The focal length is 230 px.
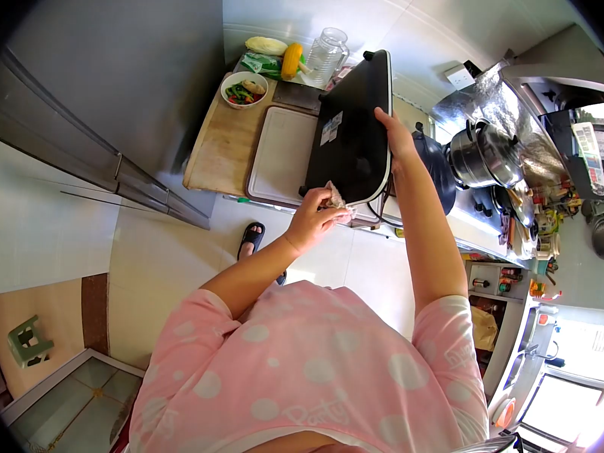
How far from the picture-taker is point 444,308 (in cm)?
27.6

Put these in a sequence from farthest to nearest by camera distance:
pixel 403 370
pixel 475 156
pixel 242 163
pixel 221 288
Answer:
pixel 475 156, pixel 242 163, pixel 221 288, pixel 403 370

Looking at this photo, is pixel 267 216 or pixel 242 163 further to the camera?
pixel 267 216

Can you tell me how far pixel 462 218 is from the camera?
89.0cm

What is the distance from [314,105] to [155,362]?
2.521 feet

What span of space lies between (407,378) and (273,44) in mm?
893

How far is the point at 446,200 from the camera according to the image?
0.690 metres

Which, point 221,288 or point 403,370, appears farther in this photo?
point 221,288

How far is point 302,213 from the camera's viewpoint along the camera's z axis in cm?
44.8

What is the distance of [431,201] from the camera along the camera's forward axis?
1.040 feet

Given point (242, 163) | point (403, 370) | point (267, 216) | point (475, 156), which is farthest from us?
point (267, 216)

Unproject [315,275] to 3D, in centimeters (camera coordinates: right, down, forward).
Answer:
(9.5, 34.8, 161.6)

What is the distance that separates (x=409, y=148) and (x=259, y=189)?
1.265 feet

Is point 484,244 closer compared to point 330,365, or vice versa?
point 330,365

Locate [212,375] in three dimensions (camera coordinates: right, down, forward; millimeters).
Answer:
(-93, 153, 191)

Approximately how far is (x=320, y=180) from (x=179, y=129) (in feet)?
1.550

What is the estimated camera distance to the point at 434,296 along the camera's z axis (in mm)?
307

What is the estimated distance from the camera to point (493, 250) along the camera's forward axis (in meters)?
0.894

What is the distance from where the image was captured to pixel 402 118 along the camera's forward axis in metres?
0.800

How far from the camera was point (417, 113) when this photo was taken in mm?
813

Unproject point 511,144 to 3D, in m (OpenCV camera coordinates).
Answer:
(0.732, -0.299, 0.521)

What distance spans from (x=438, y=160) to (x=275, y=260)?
2.162 feet

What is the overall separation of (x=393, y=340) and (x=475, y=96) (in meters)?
0.954
